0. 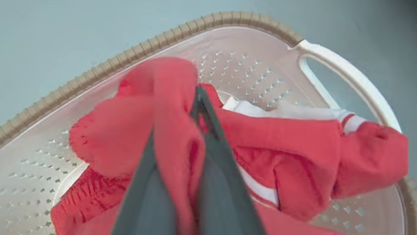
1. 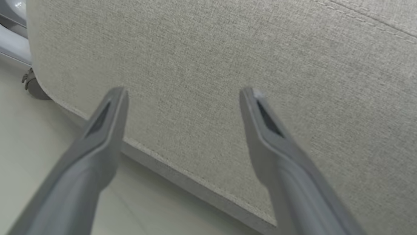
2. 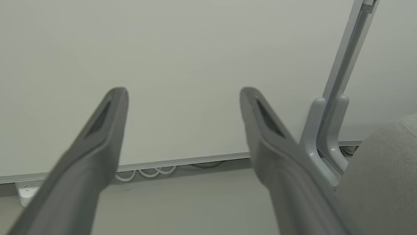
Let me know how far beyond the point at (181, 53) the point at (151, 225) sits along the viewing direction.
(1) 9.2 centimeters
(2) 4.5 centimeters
1

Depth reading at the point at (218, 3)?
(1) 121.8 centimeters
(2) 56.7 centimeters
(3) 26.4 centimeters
2

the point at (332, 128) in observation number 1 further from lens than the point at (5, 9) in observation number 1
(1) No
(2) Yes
1

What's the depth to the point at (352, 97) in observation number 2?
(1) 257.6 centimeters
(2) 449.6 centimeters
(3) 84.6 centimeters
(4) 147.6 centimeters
3

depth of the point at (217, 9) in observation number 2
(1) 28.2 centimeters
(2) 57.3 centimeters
2

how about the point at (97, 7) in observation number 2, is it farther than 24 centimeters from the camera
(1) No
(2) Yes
2

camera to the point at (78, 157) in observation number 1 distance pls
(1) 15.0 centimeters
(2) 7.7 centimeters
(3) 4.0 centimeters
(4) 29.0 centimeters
2

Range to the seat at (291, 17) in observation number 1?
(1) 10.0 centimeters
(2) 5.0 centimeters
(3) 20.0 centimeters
3

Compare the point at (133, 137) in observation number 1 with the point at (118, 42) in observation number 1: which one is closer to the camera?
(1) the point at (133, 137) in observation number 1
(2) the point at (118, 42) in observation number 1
2

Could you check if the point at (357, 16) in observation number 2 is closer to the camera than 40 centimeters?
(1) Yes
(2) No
2

